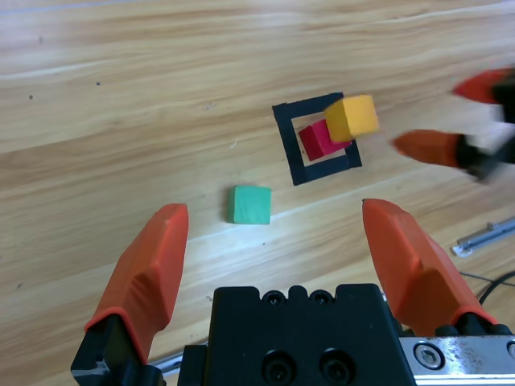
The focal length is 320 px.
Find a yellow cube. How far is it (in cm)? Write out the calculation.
Location: (351, 117)
Edge pixels: (326, 124), (374, 111)
Size in pixels = √((374 − 326)² + (124 − 111)²) = 50 px
Actual size ≈ 5.2 cm
Distance from the camera = focal length × actual size / size in pixels = 320 × 5.2 / 50 = 33.3 cm
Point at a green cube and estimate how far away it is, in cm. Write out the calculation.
Location: (249, 204)
Edge pixels: (249, 186), (249, 223)
Size in pixels = 223 − 186 = 37 px
Actual size ≈ 4.0 cm
Distance from the camera = focal length × actual size / size in pixels = 320 × 4.0 / 37 = 34.6 cm
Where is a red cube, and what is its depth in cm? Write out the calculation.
Location: (317, 142)
Edge pixels: (317, 121), (330, 152)
Size in pixels = √((330 − 317)² + (152 − 121)²) = 34 px
Actual size ≈ 3.9 cm
Distance from the camera = focal length × actual size / size in pixels = 320 × 3.9 / 34 = 36.7 cm
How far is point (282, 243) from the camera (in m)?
0.387
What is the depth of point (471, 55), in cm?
48.0
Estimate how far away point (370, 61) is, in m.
0.434
